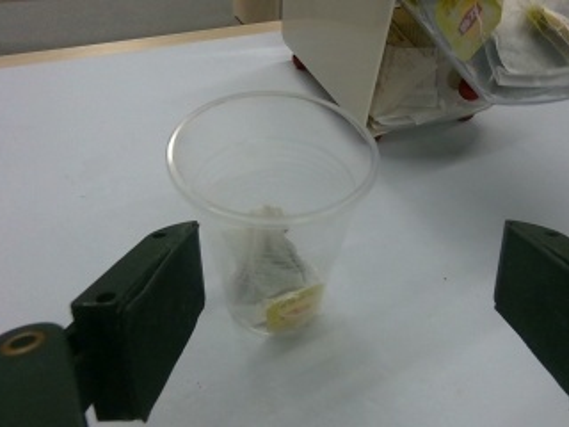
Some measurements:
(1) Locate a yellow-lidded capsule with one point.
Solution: This image doesn't seem to have a yellow-lidded capsule in it.
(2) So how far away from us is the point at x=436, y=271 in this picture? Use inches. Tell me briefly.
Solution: 8.3 in from the camera.
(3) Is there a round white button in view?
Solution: no
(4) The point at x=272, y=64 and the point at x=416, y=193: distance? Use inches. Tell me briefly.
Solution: Looks like 7.7 in.
